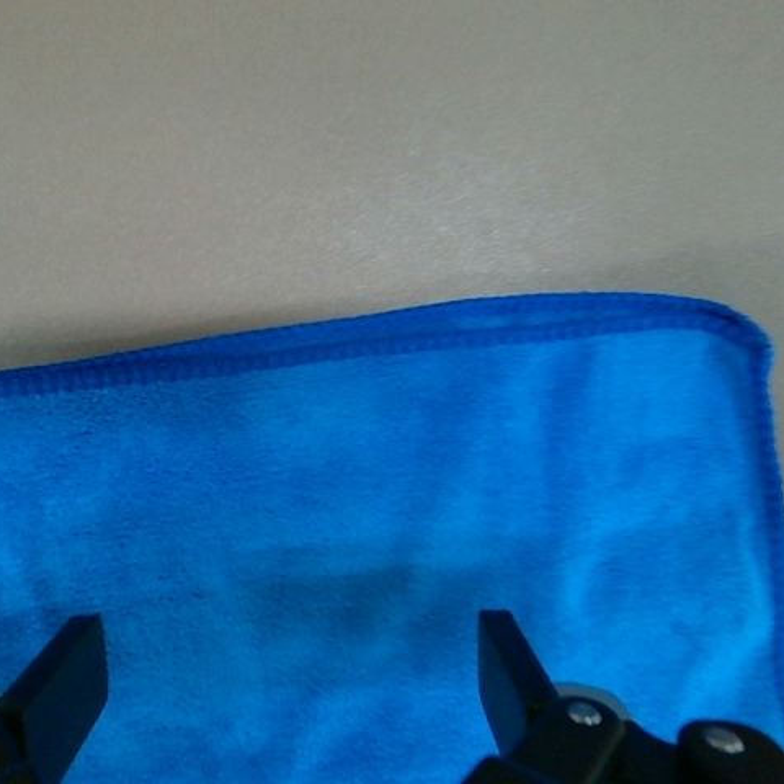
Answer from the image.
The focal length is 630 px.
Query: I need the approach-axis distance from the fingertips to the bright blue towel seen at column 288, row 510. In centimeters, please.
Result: 1cm
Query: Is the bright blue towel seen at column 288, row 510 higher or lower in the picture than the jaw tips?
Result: higher
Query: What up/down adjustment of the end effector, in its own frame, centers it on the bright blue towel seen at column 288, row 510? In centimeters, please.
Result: up by 3cm
